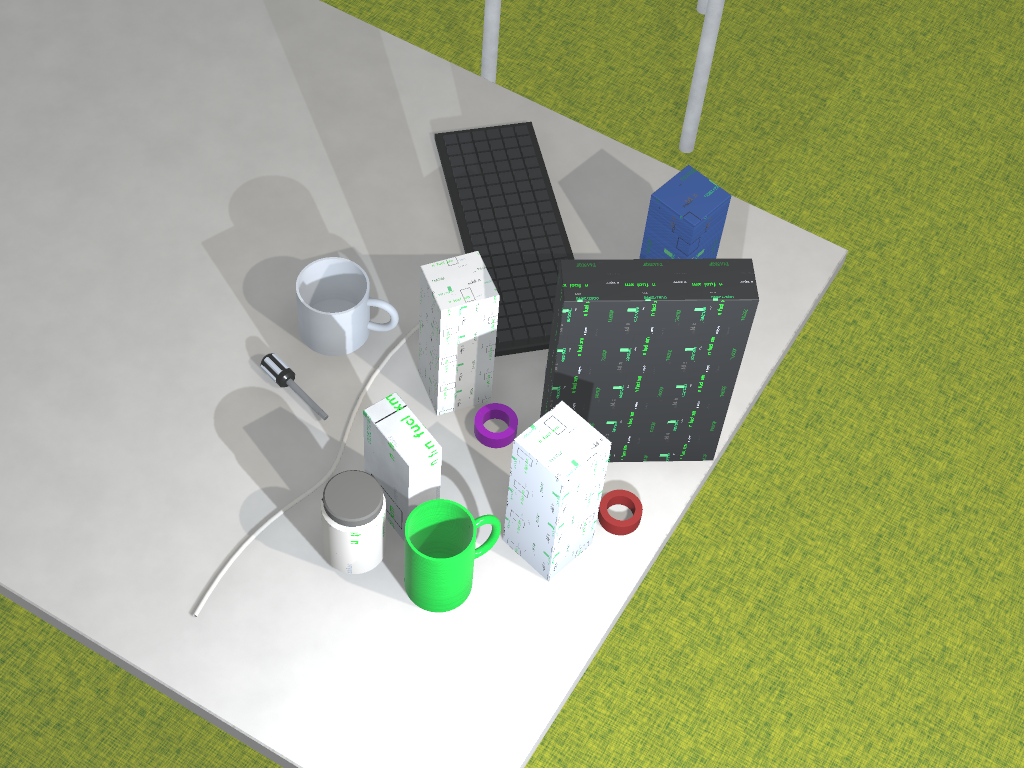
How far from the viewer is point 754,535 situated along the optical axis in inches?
107.14

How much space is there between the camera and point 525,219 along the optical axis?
2.152 metres

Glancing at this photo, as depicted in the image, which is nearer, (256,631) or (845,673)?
(256,631)

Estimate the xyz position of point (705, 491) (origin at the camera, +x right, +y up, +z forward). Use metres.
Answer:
(0.313, -0.174, 2.763)

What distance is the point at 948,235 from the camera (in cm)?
310.8

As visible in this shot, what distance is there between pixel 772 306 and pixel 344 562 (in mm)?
640

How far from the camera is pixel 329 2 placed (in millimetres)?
3363

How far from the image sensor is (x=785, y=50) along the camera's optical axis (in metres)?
3.359

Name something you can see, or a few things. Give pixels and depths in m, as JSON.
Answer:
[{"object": "box", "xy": [401, 458], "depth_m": 1.761}]

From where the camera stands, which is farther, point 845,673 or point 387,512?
point 845,673

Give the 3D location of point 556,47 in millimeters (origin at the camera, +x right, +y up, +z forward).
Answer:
(87, 655, 3327)

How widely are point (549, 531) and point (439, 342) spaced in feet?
0.806

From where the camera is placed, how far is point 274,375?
1.987 m

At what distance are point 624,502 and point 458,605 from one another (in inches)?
8.99

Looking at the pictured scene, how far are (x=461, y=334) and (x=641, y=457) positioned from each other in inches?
10.30

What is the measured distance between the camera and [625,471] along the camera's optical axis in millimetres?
1962

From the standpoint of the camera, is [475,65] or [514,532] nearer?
[514,532]

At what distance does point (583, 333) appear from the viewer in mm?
1758
